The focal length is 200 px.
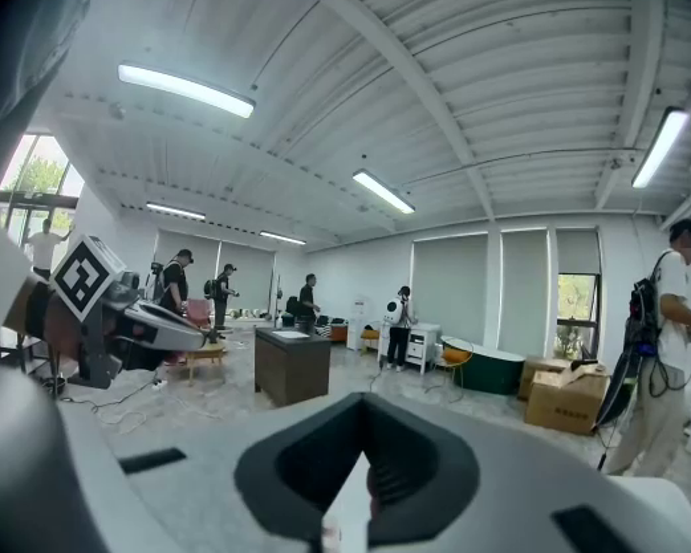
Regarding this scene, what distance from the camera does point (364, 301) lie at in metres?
4.364

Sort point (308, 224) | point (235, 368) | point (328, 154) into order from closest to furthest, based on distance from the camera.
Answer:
point (328, 154) < point (235, 368) < point (308, 224)

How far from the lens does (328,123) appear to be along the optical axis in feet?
5.732

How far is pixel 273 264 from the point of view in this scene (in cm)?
529.1

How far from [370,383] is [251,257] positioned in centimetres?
432.3

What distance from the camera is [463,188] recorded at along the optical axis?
7.864 feet

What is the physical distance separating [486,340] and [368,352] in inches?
92.37

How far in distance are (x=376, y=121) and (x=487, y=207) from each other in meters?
1.984

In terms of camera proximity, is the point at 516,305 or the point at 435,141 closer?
the point at 435,141

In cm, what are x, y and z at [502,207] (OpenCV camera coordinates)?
(232.8, -111.9, 246.1)

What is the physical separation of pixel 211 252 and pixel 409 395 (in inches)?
216.50

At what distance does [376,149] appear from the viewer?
202.2 cm

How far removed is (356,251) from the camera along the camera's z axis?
496.0 cm

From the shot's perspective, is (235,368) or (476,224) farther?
(476,224)

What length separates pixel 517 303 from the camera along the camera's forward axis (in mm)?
2416

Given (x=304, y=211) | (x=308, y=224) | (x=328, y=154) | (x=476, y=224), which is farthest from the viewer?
(x=308, y=224)

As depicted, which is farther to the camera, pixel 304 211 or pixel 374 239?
pixel 374 239

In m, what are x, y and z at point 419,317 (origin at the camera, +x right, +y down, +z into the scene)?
(1.418, 0.782, 3.613)

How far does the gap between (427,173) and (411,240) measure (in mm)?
1797

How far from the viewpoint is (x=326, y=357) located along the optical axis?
1.784 metres

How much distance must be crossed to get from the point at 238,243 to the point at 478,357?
224.27 inches

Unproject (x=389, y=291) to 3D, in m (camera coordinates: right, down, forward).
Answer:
(0.916, 0.302, 4.138)

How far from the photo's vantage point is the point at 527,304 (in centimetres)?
230.5
